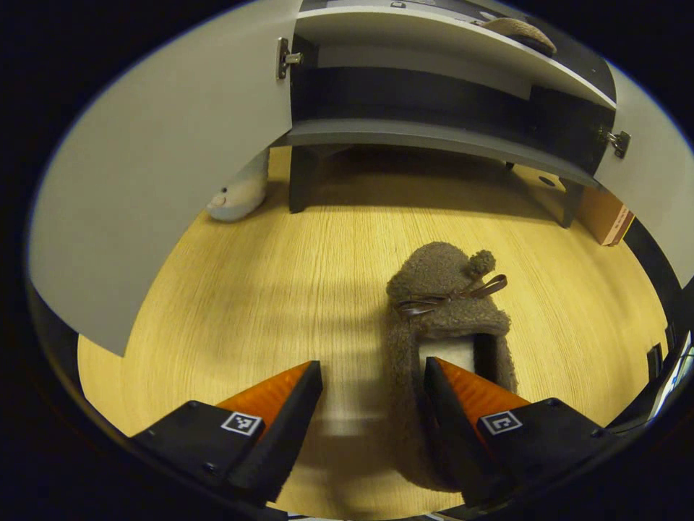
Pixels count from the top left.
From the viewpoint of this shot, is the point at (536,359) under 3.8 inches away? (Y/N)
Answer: N
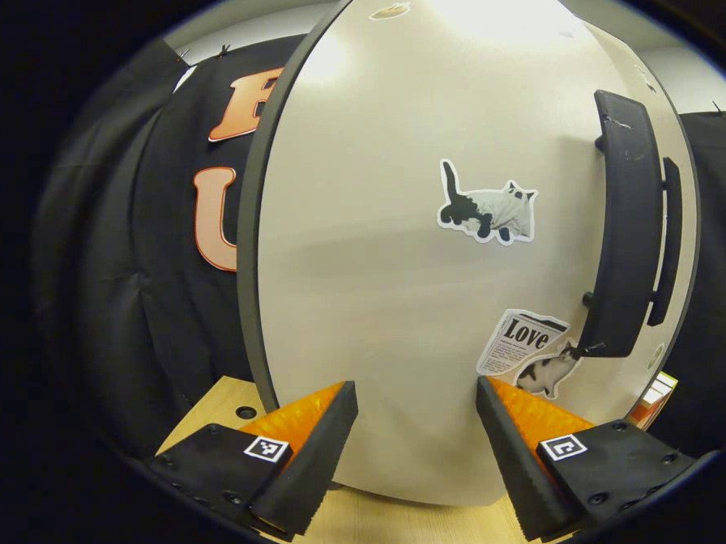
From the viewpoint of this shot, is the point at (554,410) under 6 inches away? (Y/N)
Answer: Y
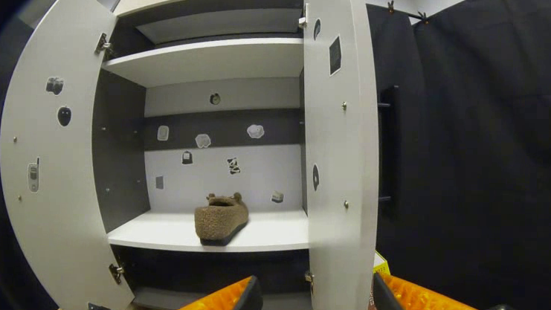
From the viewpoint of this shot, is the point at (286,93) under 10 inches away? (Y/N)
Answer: N
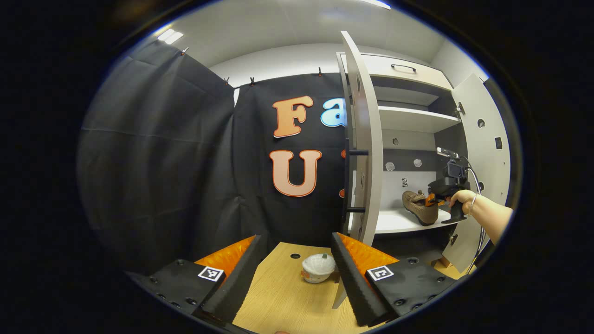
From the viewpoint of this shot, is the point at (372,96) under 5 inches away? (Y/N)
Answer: N
